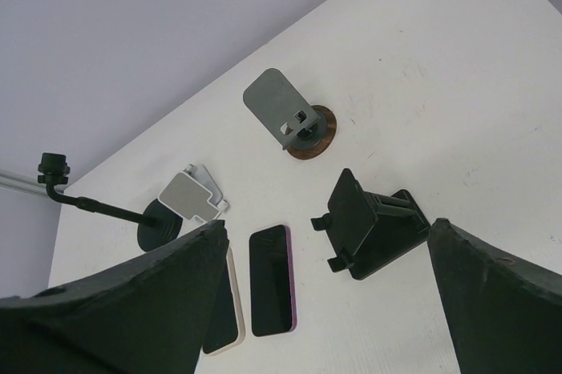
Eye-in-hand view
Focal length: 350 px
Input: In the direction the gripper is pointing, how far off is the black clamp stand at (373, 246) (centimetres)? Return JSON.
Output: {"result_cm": 13.1}
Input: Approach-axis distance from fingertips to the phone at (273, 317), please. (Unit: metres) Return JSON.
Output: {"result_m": 0.076}
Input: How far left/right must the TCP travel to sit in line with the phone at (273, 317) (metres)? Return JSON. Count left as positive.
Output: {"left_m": 0.077}
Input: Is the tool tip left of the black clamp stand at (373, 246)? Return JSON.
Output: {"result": true}
